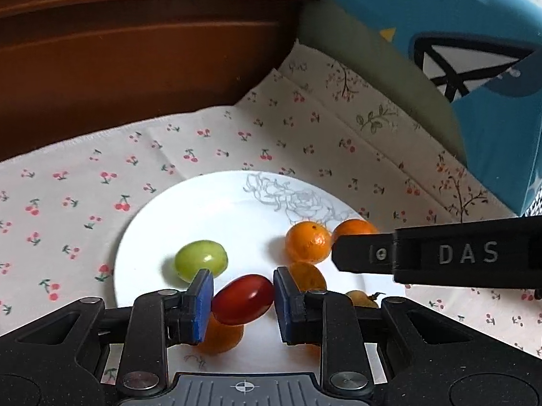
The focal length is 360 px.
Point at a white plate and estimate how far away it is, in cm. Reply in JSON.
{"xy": [246, 211], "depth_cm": 28.8}
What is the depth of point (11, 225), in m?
0.235
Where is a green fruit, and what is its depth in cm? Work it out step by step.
Pixel: (201, 254)
Opposite edges: (174, 265), (226, 254)
Size in the image = sqrt((226 - 174)**2 + (265 - 254)**2) = 53 px
Physical size ~ 3.4 cm
Distance = focal length * physical size / size in the image = 360 * 3.4 / 53 = 23.1 cm
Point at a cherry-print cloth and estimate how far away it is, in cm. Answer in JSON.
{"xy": [18, 239], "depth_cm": 22.9}
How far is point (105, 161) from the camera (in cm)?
31.0
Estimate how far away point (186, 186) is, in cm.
28.5
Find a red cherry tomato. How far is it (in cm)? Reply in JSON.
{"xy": [246, 297], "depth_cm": 14.2}
